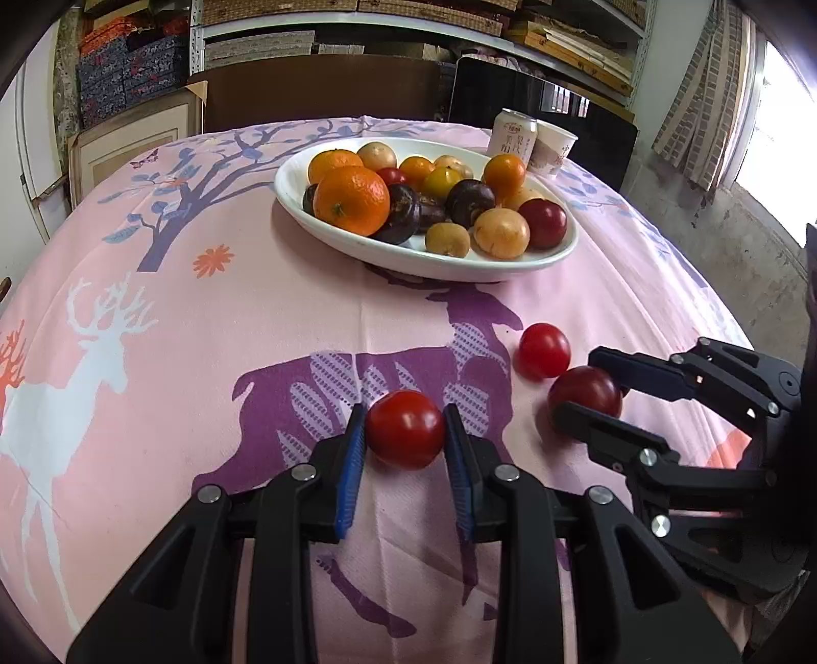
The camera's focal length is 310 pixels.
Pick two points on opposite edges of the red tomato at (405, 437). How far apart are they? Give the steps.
Actual size ~ 2.9 cm
Edge pixels: (405, 390), (405, 469)
Size in pixels = 469 - 390 = 79 px
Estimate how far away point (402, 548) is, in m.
0.101
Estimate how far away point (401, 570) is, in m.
0.095
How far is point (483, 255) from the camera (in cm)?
21.5
